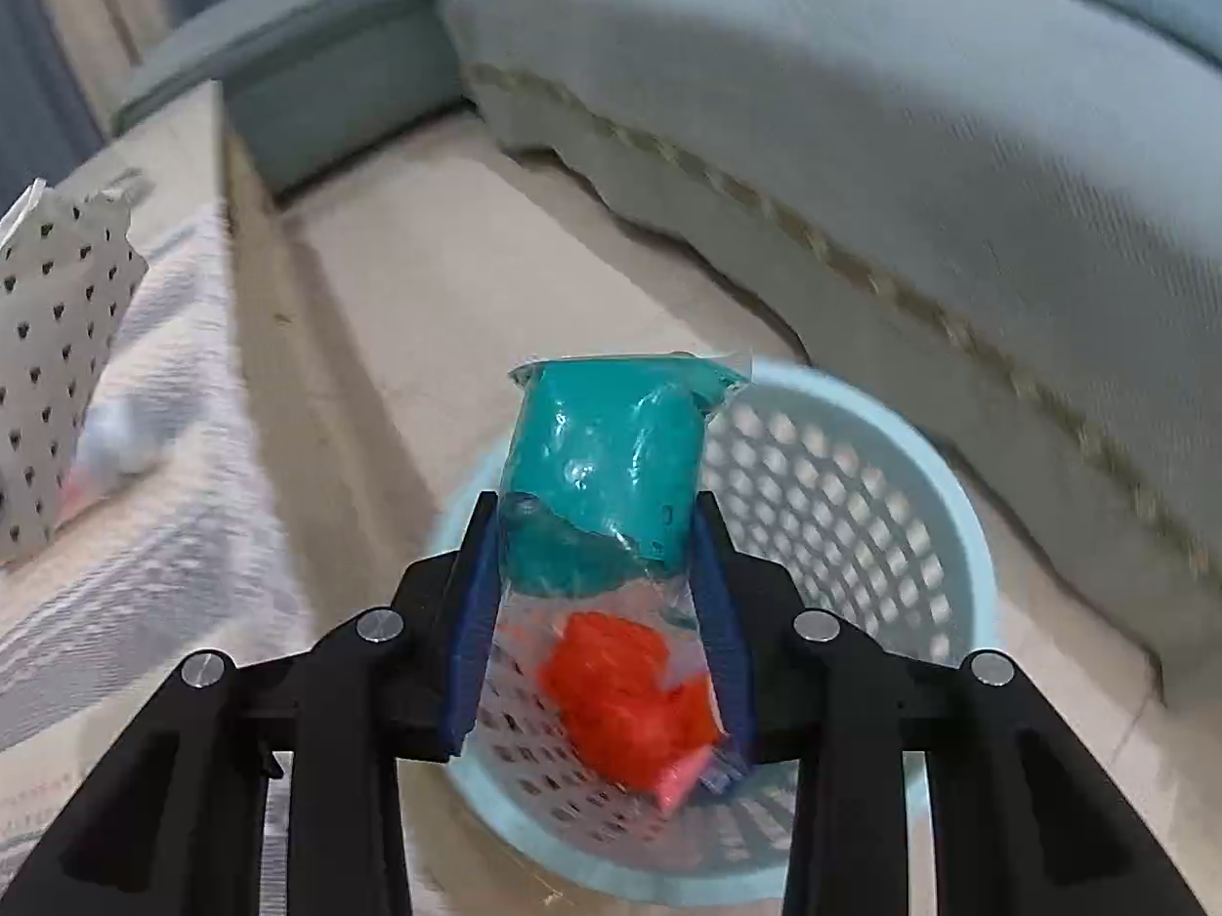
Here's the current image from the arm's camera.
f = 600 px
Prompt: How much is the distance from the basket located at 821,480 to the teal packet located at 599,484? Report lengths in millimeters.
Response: Looks like 267 millimeters.

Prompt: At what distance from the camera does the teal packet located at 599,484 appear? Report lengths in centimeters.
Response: Estimated at 10.8 centimeters.

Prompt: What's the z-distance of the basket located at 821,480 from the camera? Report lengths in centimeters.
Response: 33.5 centimeters, roughly.

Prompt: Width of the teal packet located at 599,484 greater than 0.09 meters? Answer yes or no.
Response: no

